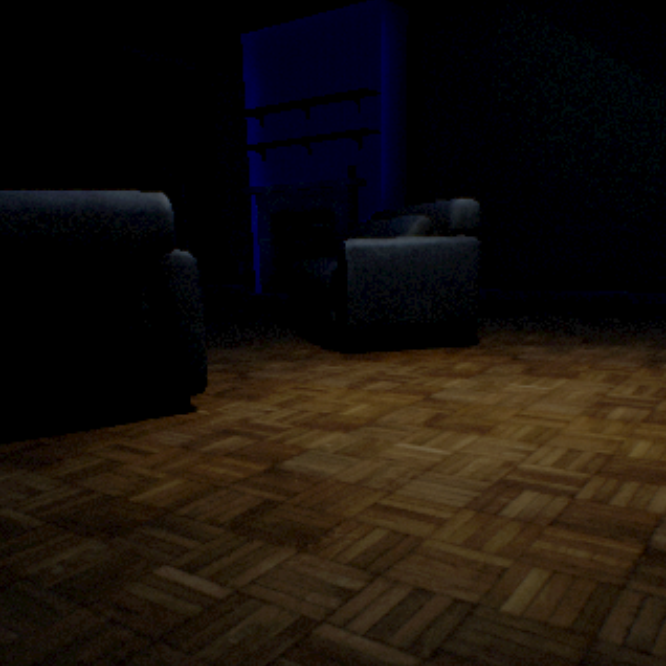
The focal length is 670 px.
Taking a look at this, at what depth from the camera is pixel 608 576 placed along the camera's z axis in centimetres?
156

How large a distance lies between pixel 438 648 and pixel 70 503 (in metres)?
1.34

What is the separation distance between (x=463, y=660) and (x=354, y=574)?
1.34ft

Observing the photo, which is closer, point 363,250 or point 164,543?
point 164,543

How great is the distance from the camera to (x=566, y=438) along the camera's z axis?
2.67 meters

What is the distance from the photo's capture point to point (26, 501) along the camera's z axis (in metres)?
2.10

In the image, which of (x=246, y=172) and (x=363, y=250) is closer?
(x=363, y=250)

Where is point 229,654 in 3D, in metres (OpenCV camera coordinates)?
(-0.21, 0.65, 1.25)

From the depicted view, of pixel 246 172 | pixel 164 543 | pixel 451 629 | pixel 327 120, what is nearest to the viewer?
pixel 451 629

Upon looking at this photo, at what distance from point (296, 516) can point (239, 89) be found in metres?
9.05

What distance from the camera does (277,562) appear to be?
165cm

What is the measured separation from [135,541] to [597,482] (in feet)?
4.85

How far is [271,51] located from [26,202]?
6852 mm

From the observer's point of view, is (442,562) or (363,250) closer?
(442,562)

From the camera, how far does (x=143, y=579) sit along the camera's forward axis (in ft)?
5.15

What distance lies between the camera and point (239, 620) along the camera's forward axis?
137cm

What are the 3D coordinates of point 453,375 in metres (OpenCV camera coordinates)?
(0.69, 0.27, 3.95)

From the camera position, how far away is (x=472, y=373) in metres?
3.99

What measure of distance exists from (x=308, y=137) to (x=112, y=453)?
639cm

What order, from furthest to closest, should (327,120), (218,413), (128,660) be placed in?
(327,120) > (218,413) > (128,660)

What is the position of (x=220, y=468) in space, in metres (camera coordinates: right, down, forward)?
(-0.42, 0.50, 2.40)

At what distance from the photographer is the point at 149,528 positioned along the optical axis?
6.14 feet

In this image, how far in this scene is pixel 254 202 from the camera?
30.8 feet
